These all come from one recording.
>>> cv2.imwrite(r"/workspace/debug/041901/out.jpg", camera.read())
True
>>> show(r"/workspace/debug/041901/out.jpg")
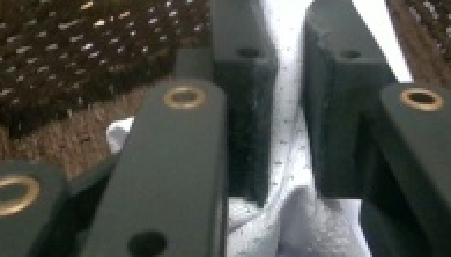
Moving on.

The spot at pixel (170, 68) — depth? 11.5 in.
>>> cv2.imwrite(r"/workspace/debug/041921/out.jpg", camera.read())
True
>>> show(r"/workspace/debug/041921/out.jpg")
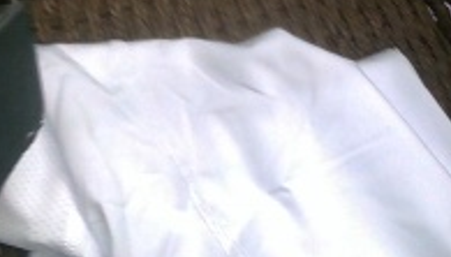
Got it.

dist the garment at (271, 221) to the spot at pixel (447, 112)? 4.3 in.
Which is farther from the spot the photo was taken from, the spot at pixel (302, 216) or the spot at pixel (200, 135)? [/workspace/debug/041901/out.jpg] The spot at pixel (302, 216).
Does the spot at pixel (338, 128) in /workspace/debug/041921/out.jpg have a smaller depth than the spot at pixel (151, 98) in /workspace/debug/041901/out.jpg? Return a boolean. False
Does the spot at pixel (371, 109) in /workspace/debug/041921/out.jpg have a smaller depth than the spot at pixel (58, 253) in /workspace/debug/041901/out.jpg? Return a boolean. False
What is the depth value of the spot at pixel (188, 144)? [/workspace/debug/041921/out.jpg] 8.5 in.
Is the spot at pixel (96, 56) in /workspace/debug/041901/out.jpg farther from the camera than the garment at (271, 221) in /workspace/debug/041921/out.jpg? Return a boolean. True
